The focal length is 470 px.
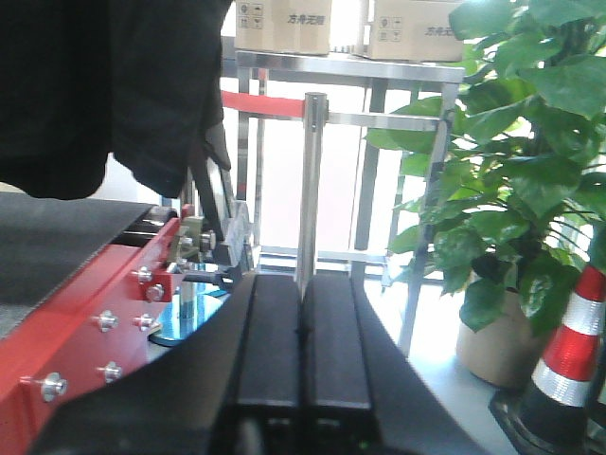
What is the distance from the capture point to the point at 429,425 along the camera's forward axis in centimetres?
6.7

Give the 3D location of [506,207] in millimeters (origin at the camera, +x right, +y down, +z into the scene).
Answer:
(547, 8, 1203)

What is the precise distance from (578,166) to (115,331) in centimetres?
104.4

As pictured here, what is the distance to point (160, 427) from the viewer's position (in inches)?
2.35

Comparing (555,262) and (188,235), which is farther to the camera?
(555,262)

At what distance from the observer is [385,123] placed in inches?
49.72

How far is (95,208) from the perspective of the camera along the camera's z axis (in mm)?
564

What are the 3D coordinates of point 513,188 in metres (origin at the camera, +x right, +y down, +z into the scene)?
(0.511, -0.037, 1.086)

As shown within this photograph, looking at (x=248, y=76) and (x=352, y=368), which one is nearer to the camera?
(x=352, y=368)

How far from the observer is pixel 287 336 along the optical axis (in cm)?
8.9

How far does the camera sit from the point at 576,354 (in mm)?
1161

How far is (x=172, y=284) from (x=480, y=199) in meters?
0.95

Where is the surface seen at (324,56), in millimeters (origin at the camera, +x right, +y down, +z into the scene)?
(85, -405, 1278)

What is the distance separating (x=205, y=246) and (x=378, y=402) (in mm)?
569

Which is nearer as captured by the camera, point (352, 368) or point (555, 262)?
point (352, 368)

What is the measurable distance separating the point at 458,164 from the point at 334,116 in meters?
0.42

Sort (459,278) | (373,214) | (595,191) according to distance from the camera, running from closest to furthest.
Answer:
(595,191)
(459,278)
(373,214)

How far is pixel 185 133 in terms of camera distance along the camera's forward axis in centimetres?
46.7

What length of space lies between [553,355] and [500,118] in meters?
0.63

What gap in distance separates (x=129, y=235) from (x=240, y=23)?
0.88 m

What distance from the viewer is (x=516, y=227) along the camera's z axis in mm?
1092

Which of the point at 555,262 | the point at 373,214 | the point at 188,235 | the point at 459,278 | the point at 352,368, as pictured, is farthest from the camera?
the point at 373,214

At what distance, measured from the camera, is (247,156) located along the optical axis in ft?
4.32
